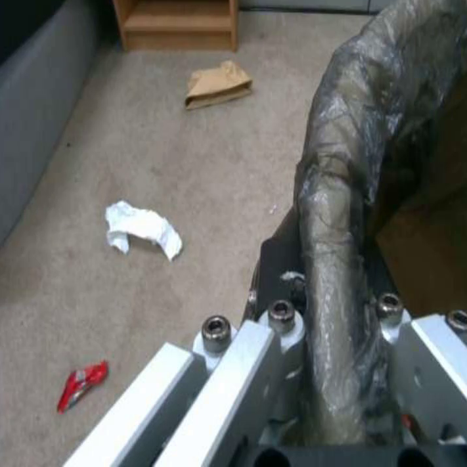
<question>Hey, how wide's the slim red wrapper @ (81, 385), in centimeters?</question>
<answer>Something like 3.4 centimeters.</answer>
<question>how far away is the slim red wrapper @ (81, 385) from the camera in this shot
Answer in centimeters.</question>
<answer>Maybe 49.5 centimeters.</answer>
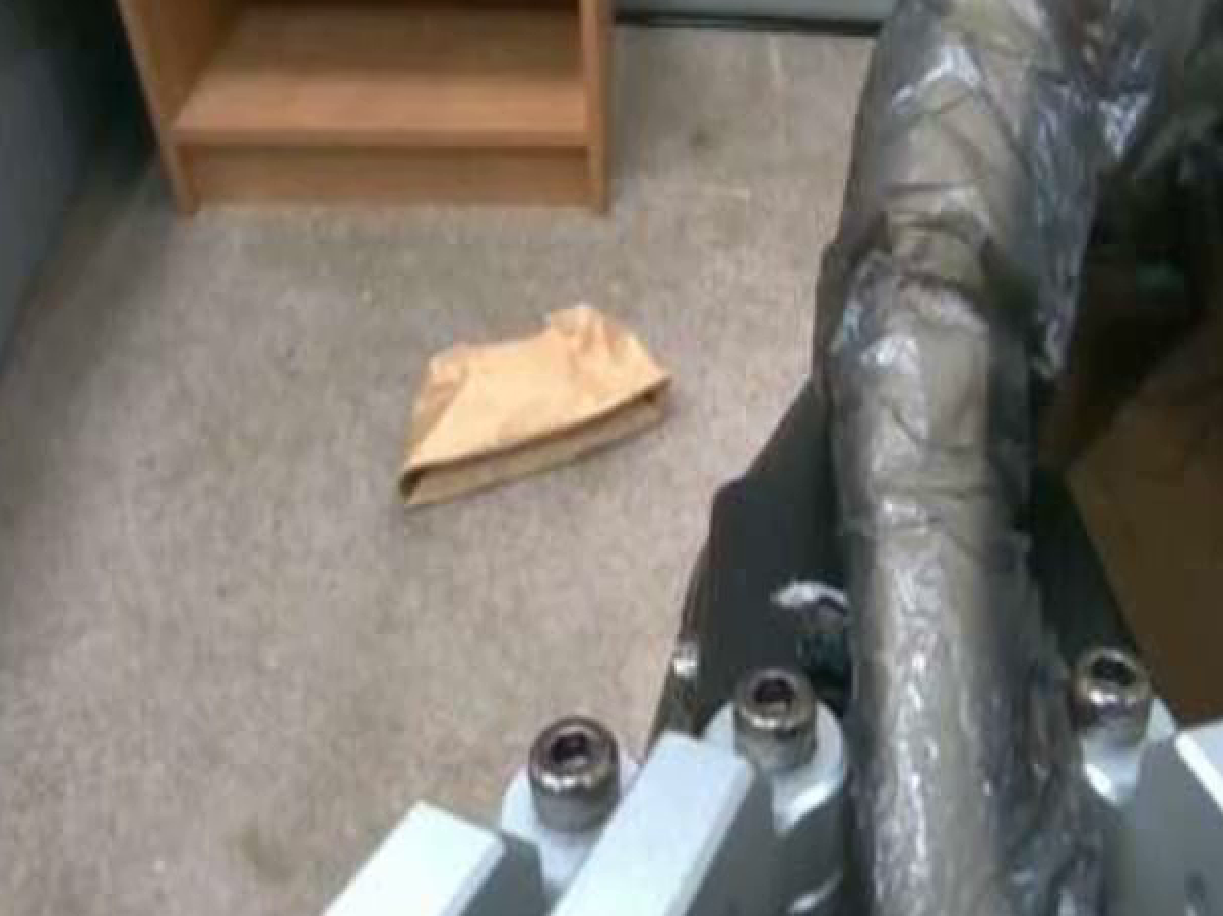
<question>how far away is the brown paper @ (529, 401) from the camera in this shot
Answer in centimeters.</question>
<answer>Maybe 71.2 centimeters.</answer>
